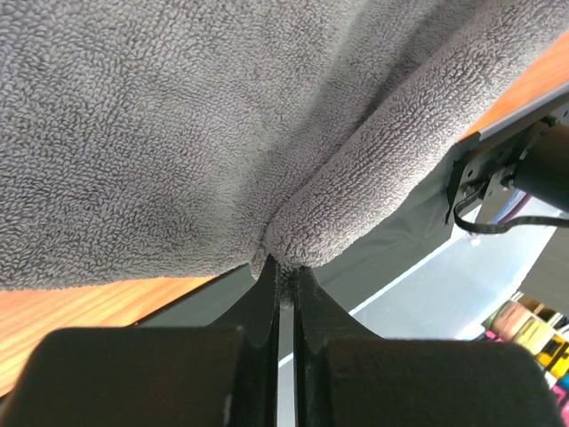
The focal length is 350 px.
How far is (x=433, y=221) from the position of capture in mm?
294

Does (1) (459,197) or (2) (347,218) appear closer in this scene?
(2) (347,218)

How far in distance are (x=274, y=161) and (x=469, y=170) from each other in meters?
0.188

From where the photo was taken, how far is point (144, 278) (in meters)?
0.153

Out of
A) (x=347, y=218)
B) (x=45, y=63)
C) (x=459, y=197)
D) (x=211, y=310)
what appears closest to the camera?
(x=45, y=63)

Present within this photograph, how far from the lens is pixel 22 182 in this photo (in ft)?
0.303

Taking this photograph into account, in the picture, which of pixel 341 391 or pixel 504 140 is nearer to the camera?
pixel 341 391

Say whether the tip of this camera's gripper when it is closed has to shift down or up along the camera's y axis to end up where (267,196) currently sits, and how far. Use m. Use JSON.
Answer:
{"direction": "up", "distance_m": 0.029}

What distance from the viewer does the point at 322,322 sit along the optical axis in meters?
0.079

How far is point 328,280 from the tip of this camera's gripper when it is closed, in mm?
102

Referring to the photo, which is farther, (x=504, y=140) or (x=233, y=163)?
(x=504, y=140)

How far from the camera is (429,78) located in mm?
143

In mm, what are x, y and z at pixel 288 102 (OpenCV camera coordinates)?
(-1, -44, 134)

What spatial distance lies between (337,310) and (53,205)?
0.285 ft

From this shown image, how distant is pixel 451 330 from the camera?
1.949 feet

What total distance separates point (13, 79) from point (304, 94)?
0.090 metres

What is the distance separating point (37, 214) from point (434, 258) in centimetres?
32.9

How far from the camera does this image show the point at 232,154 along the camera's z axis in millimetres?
135

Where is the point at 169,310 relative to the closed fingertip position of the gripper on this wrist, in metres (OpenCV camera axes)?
(-0.059, 0.026, 0.022)

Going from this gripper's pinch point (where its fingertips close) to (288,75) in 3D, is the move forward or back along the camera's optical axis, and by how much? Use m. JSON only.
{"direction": "back", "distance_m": 0.021}

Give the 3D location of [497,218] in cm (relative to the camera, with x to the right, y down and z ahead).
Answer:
(23.5, 0.3, 39.0)

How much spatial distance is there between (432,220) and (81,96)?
26.8cm

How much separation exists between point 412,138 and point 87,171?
117mm

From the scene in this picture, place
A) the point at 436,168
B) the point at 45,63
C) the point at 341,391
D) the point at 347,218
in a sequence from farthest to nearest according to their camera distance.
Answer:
1. the point at 436,168
2. the point at 347,218
3. the point at 45,63
4. the point at 341,391

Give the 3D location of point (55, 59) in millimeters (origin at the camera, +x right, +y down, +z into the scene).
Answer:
(-56, -38, 82)

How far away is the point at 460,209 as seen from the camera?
0.943 feet

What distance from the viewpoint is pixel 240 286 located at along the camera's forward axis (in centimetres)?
19.3
